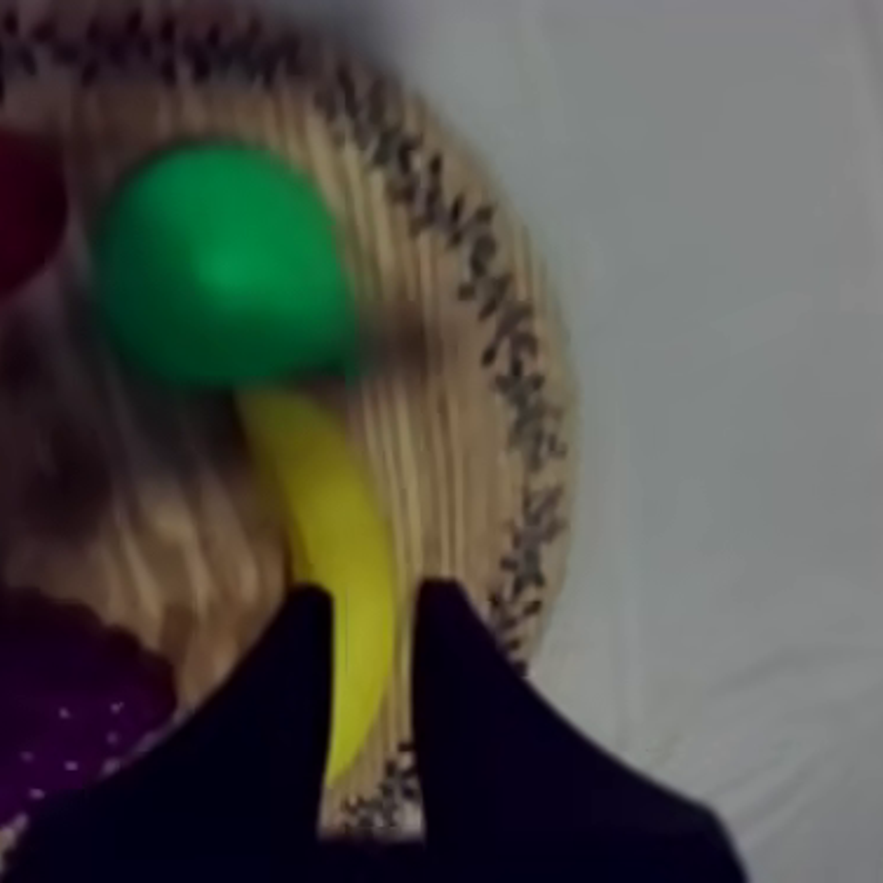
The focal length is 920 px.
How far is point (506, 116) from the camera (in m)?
0.290
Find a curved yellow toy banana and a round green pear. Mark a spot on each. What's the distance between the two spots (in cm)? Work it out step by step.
Curved yellow toy banana: pixel (341, 550), depth ≈ 25.1 cm
Round green pear: pixel (226, 304), depth ≈ 21.1 cm
Difference in the image plane ≈ 6.7 cm
Depth difference = 25.1 - 21.1 = 4.0 cm
Total distance = sqrt(difference in the image plane^2 + depth difference^2) = sqrt(6.7^2 + 4.0^2) = 7.8 cm
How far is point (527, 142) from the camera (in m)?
0.294
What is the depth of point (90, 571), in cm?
25.6
